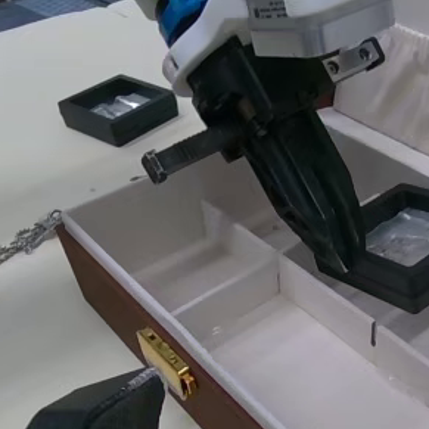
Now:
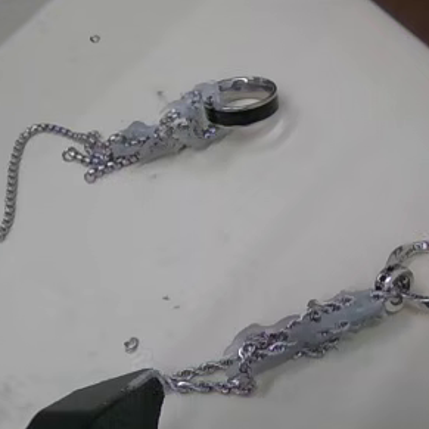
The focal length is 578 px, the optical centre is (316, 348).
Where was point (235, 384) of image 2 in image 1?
out of view
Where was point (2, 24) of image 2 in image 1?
out of view
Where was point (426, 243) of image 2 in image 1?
out of view
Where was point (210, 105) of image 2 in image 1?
out of view
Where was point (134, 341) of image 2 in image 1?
out of view
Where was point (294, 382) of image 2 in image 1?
out of view
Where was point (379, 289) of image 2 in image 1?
out of view
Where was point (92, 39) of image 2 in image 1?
out of view
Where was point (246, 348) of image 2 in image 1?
out of view
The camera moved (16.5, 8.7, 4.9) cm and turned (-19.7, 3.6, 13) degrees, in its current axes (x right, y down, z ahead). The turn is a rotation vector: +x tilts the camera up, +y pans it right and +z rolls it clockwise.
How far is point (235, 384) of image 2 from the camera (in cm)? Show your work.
Match in image 1: out of view, so can't triangulate
Estimated depth ≈ 13.4 cm
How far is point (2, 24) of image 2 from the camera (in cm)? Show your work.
Match in image 1: out of view, so can't triangulate
Estimated depth ≈ 19.3 cm
